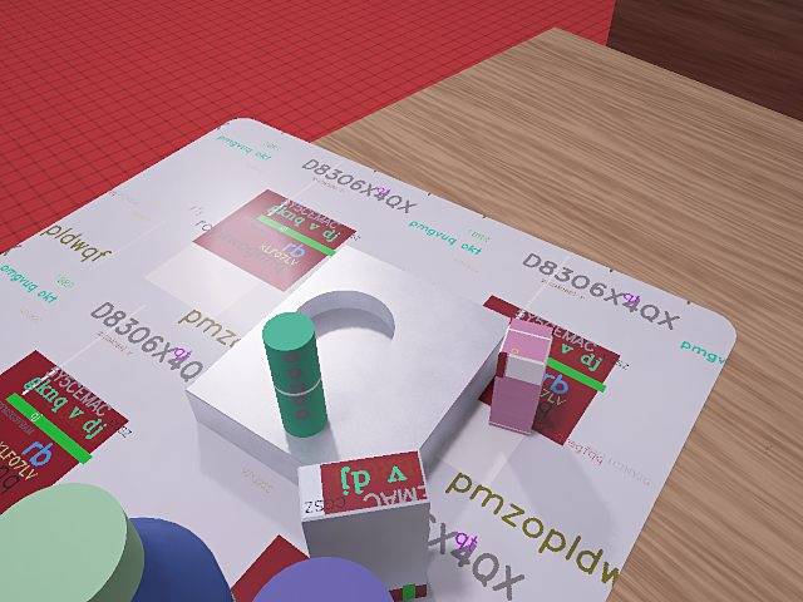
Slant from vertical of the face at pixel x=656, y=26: 0°
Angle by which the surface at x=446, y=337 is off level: 0°
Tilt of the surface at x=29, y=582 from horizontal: 0°
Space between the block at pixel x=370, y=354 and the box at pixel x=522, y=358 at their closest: 0.6 cm
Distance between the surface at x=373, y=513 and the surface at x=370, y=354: 13.0 cm
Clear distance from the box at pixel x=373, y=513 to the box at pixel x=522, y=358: 6.8 cm
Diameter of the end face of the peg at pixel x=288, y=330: 1.9 cm
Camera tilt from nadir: 45°
